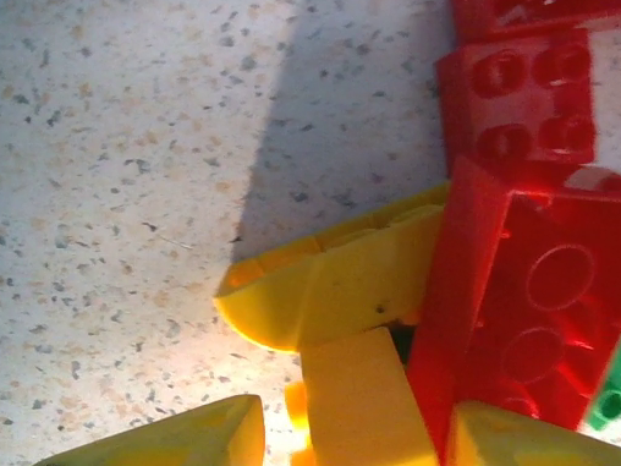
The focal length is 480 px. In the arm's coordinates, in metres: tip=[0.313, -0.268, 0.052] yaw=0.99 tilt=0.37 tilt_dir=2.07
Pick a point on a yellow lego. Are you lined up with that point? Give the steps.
Yellow lego: at (358, 383)
Spot straight below the gripper: (352, 422)
Error right in the image: about 0.001 m
Error up in the image: about 0.010 m
Image right, in the arm's axes = (cos(yaw), sin(yaw)) = (cos(0.99), sin(0.99)) = (0.549, 0.836)
Image up, in the arm's axes = (-sin(yaw), cos(yaw)) = (-0.836, 0.549)
Move = error right * image right + error up * image up = 0.001 * (0.549, 0.836) + 0.010 * (-0.836, 0.549) = (-0.008, 0.006) m
Goal = tip + move = (0.313, -0.268) + (-0.008, 0.006) = (0.305, -0.262) m
Distance to move = sqrt((-0.008)^2 + 0.006^2) = 0.010 m
Lined up (within 0.02 m)? 0.010 < 0.02, so yes
